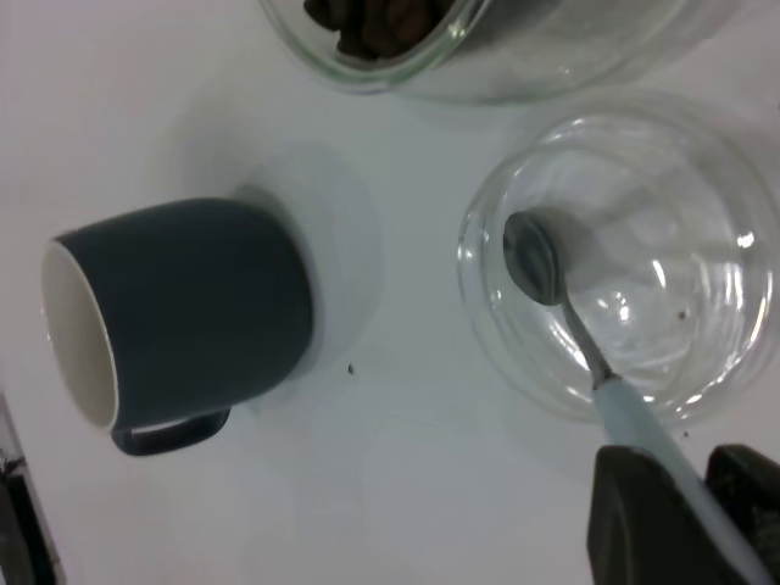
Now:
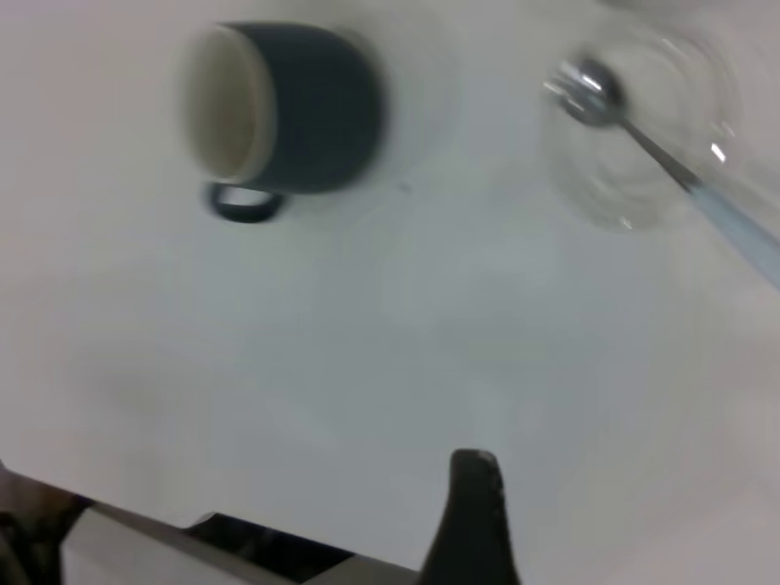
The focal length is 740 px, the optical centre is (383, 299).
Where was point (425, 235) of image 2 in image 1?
[383, 442]
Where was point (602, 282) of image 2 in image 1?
hidden
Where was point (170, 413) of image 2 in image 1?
out of view
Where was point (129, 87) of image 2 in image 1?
hidden
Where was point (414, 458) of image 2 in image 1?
out of view
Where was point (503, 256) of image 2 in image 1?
[481, 468]
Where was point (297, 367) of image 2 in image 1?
out of view
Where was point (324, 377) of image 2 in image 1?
out of view
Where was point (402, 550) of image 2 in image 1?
out of view
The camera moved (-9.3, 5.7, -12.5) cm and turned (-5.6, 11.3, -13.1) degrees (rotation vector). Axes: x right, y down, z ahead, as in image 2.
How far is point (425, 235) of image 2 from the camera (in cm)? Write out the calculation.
Match in image 1: (383, 442)
Lens distortion: small
Without the rotation = (383, 442) rotated by (5.6, -11.3, 13.1) degrees = (213, 350)
Parallax in x = 213 - 425 = -212 px
Pixels from centre = 213 - 383 = -170 px
Depth = (focal length × move right - pixels from centre × move ahead) / parallax = (740 × (-9.3) - (-170) × (-12.5)) / (-212) = (-6882 - 2125) / (-212) = -9007 / (-212) = 42.5 cm
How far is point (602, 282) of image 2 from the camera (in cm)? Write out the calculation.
Match in image 1: hidden, so can't triangulate
Estimated depth ≈ 36.1 cm
